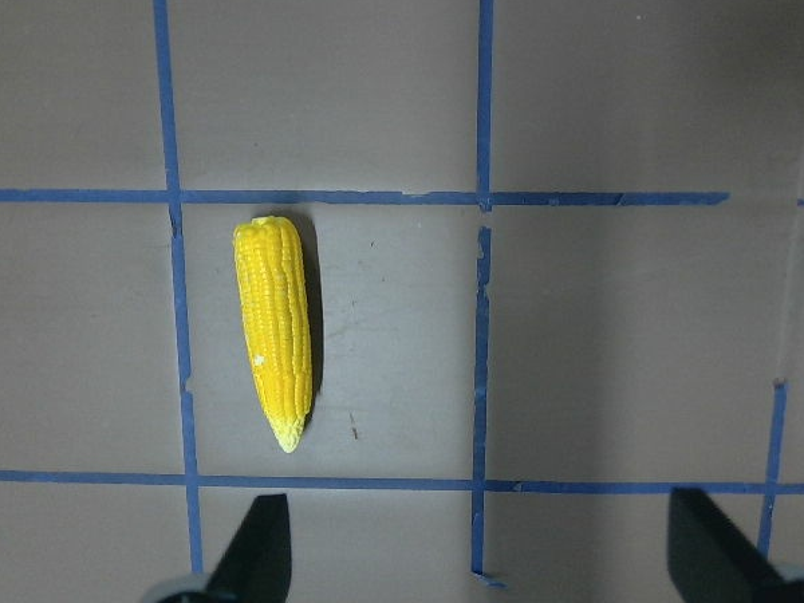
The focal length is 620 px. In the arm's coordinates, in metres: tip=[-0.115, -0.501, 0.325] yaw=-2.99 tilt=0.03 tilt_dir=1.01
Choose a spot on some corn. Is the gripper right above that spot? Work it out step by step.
Corn: pixel (268, 253)
Where the gripper would land: (452, 300)
Gap right in the image ≈ -0.131 m
Gap up in the image ≈ 0.043 m
Image right, in the arm's axes = (cos(yaw), sin(yaw)) = (cos(-2.99), sin(-2.99)) = (-0.989, -0.151)
Image up, in the arm's axes = (-sin(yaw), cos(yaw)) = (0.151, -0.989)
Move = gap right × image right + gap up × image up = -0.131 × (-0.989, -0.151) + 0.043 × (0.151, -0.989) = (0.136, -0.023) m
Target = tip + move = (-0.115, -0.501) + (0.136, -0.023) = (0.021, -0.524) m
Distance to move = √(0.136² + (-0.023)²) = 0.138 m
Lined up (within 0.02 m)? 0.138 ≥ 0.02, so no
